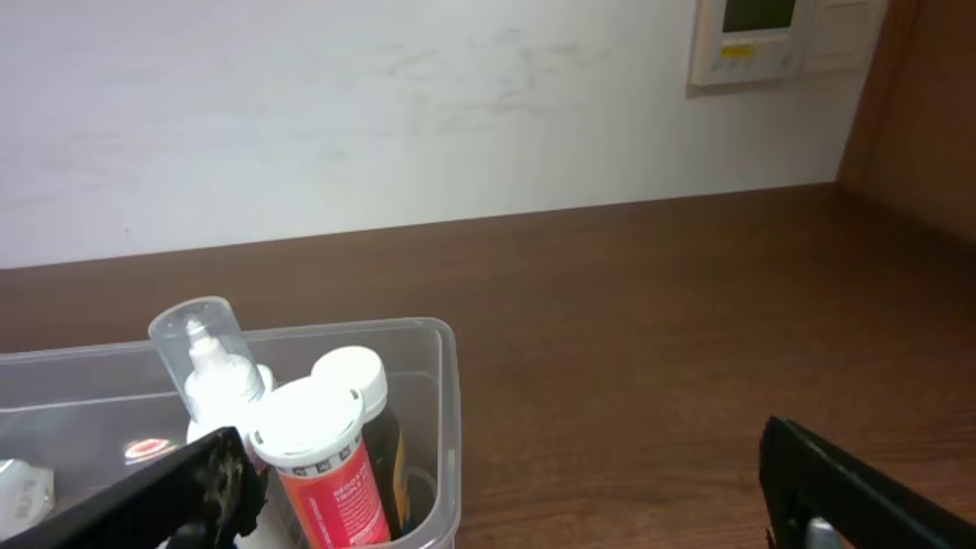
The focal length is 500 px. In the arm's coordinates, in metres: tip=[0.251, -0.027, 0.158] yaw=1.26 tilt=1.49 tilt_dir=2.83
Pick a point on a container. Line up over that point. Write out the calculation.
Container: pixel (89, 398)
Spot straight below the gripper: below the picture
Offset right in the picture ≈ -0.222 m
Offset up in the picture ≈ 0.133 m
Picture right, in the arm's axes = (cos(yaw), sin(yaw)) = (cos(1.26), sin(1.26)) = (0.306, 0.952)
Picture up, in the arm's axes = (-sin(yaw), cos(yaw)) = (-0.952, 0.306)
Move = offset right × picture right + offset up × picture up = -0.222 × (0.306, 0.952) + 0.133 × (-0.952, 0.306) = (-0.195, -0.171) m
New position = tip + move = (0.251, -0.027) + (-0.195, -0.171) = (0.056, -0.198) m
Distance to move = √((-0.195)² + (-0.171)²) = 0.259 m
Lined up already (within 0.02 m)? 0.259 ≥ 0.02, so no
